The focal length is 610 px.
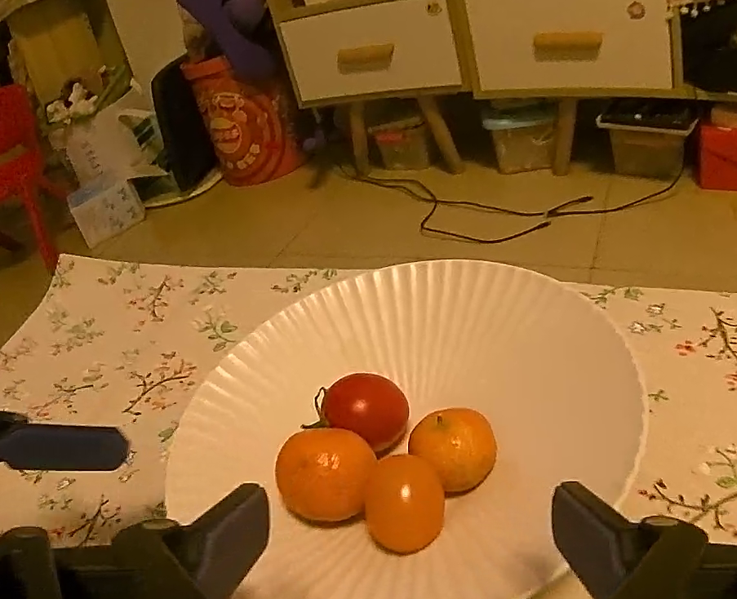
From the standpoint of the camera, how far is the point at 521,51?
1.021 meters

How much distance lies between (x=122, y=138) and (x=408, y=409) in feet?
5.222

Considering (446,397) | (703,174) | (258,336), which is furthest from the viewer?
(703,174)

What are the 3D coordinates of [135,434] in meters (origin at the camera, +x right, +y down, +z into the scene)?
(-0.144, 0.080, 0.346)

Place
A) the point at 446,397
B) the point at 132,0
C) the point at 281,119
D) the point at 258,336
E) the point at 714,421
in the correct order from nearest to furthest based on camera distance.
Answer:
the point at 714,421 < the point at 446,397 < the point at 258,336 < the point at 281,119 < the point at 132,0

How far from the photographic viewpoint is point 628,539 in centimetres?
9.4

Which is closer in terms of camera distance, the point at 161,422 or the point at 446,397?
the point at 446,397

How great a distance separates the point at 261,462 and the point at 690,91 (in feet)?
3.284

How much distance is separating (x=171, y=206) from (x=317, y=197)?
1.507ft

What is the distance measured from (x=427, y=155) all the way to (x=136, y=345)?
0.994 metres

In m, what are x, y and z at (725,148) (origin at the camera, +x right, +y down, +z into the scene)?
(0.642, -0.290, 0.949)

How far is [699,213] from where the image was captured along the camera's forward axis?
3.134 feet

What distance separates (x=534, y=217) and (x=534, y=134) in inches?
7.91

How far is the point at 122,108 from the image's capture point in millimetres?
1575

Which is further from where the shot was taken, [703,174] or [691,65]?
[703,174]

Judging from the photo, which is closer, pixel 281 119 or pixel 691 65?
pixel 691 65

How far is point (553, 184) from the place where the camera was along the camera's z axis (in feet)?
3.763

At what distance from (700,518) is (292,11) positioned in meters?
1.205

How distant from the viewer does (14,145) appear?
1.524 meters

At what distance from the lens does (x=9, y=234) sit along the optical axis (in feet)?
5.703

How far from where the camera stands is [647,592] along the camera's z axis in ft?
0.218

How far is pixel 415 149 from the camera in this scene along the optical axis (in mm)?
1304

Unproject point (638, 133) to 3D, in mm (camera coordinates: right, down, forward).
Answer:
(504, -325, 1043)
